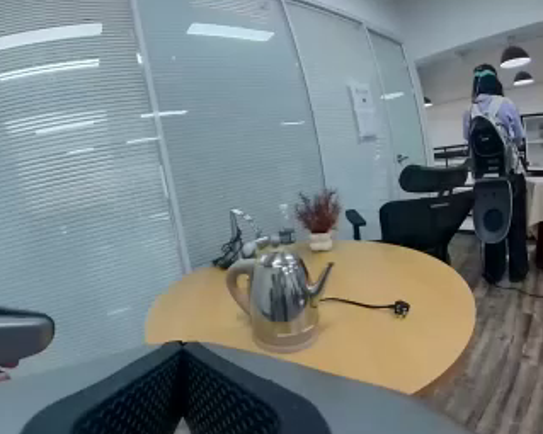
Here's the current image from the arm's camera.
- How far is point column 63, row 336 located from point column 240, row 325 (cm)?
- About 88.8cm apart.
- Locate the kettle with one point. Not visible? Then just say 'absent'.
- column 278, row 286
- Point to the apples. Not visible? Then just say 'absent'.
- absent
